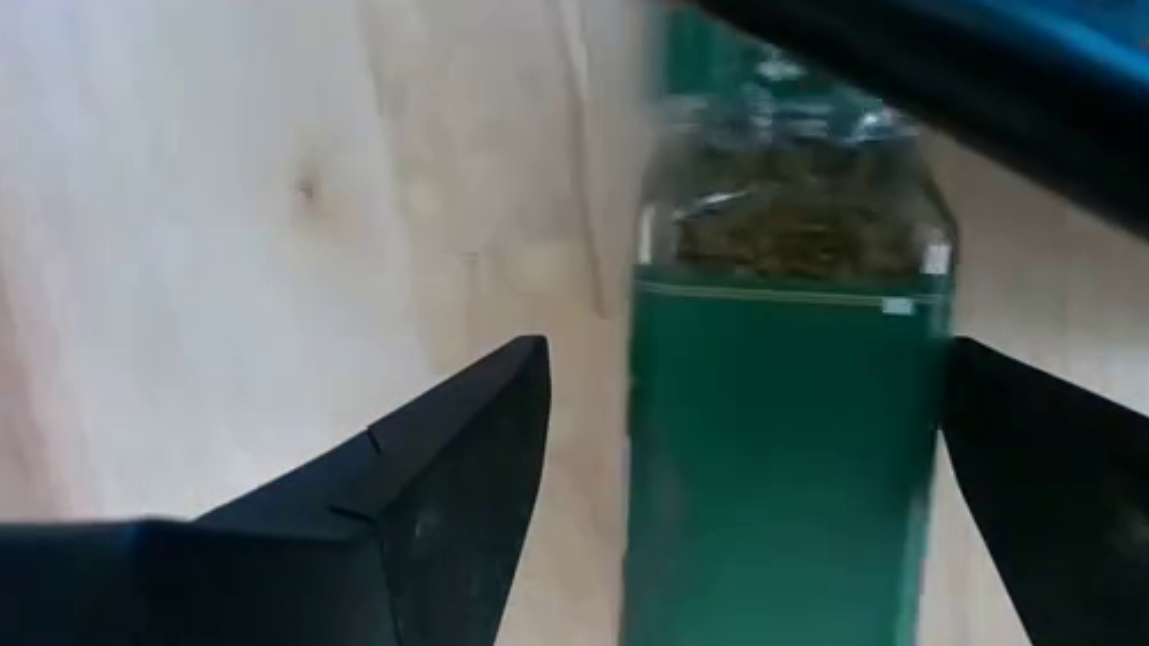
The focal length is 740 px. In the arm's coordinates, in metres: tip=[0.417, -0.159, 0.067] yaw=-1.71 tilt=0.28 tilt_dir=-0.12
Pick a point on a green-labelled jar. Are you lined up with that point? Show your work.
Green-labelled jar: pixel (789, 401)
Going straight down, the gripper lands at: (743, 364)
Offset right in the image ≈ 0.005 m
Offset up in the image ≈ -0.002 m
Image right, in the arm's axes = (cos(yaw), sin(yaw)) = (cos(-1.71), sin(-1.71)) = (-0.139, -0.990)
Image up, in the arm's axes = (-sin(yaw), cos(yaw)) = (0.990, -0.139)
Move = offset right · image right + offset up · image up = 0.005 · (-0.139, -0.990) + (-0.002) · (0.990, -0.139) = (-0.003, -0.005) m
New position = tip + move = (0.417, -0.159) + (-0.003, -0.005) = (0.414, -0.164) m
Length of the move = √((-0.003)² + (-0.005)²) = 0.006 m
Lined up (within 0.02 m)? 0.006 < 0.02, so yes
